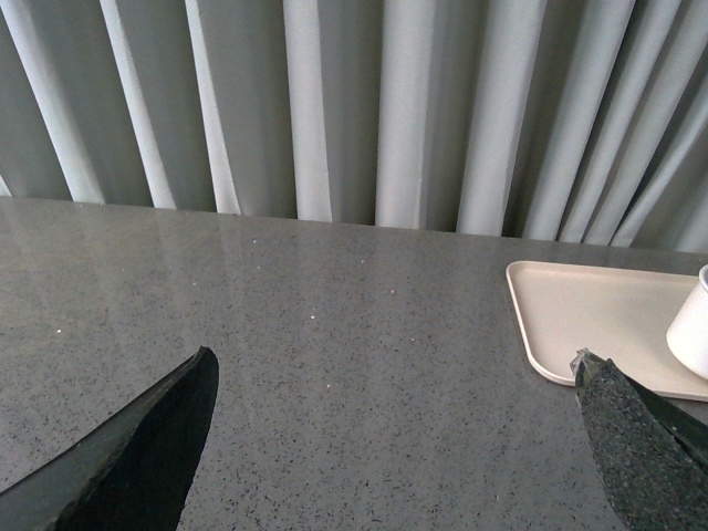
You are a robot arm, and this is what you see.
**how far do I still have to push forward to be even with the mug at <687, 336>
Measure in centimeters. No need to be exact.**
about 24cm

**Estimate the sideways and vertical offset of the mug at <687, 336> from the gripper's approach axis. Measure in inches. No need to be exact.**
12in to the right and 7in down

